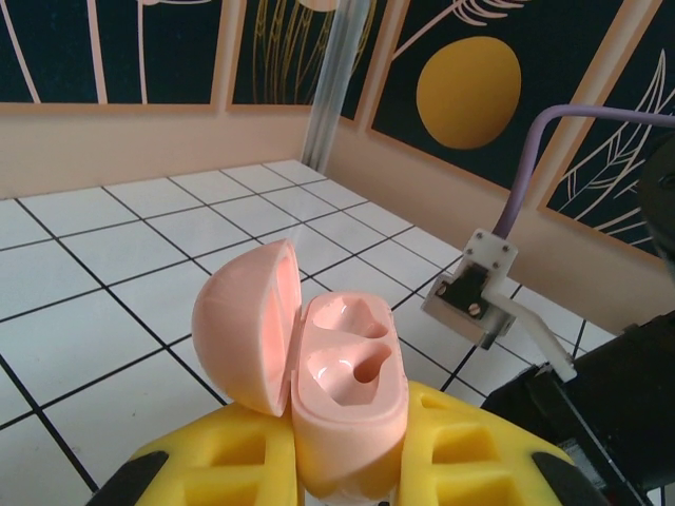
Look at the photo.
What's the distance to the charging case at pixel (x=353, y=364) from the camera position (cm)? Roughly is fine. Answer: 8
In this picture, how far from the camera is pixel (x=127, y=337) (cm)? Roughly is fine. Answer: 36
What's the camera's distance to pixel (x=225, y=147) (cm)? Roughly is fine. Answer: 70
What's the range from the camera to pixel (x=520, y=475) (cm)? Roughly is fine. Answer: 6
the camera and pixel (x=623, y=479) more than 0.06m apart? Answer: yes
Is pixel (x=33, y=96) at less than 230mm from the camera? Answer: no
